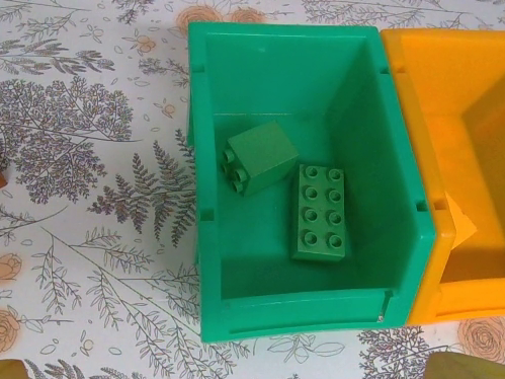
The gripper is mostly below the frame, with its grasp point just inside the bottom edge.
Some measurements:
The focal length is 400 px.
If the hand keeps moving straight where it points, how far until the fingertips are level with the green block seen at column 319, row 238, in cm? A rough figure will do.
~16 cm.

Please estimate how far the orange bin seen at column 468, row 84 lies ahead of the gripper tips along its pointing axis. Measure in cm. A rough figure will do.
~24 cm.

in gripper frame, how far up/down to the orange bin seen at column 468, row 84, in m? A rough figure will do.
0.04 m up.

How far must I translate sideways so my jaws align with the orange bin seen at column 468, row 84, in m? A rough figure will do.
0.18 m right.

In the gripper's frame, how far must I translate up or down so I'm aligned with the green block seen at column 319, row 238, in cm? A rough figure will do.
4 cm down.

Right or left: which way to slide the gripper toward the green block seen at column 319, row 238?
Right.

